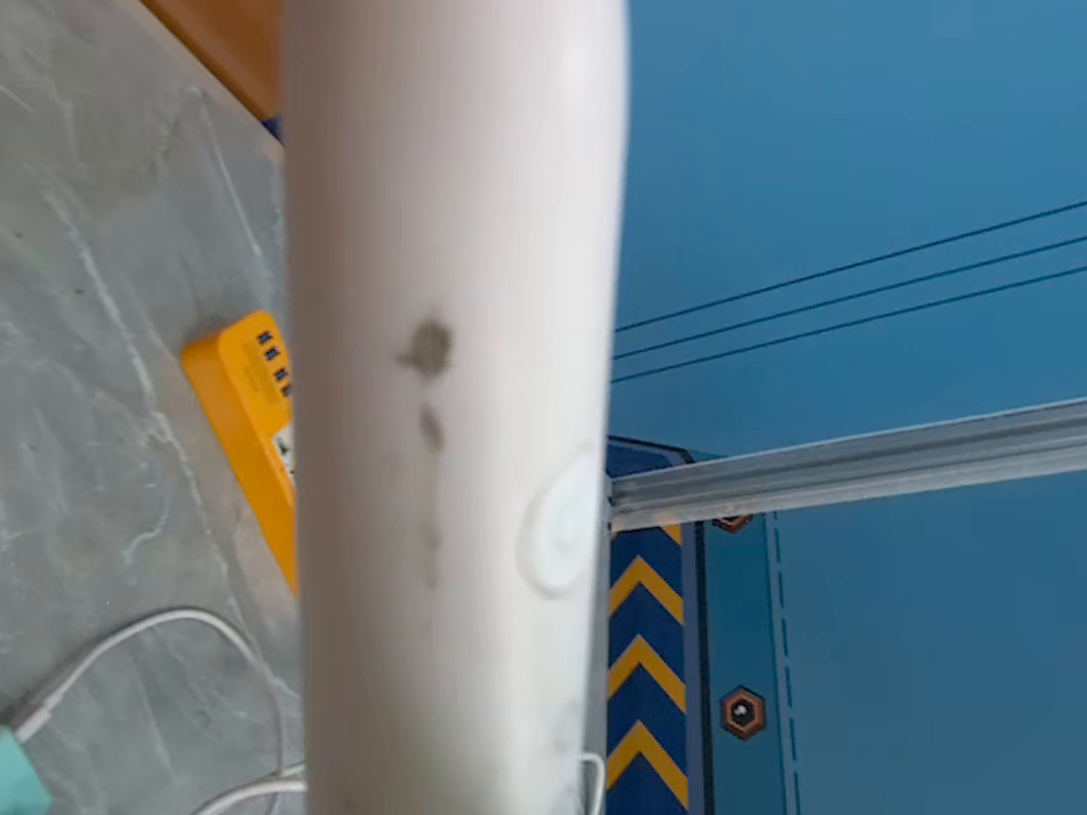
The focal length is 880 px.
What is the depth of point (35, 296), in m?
0.413
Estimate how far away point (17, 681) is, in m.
0.374
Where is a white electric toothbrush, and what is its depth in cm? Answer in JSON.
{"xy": [454, 297], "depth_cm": 5.2}
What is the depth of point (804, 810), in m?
0.782
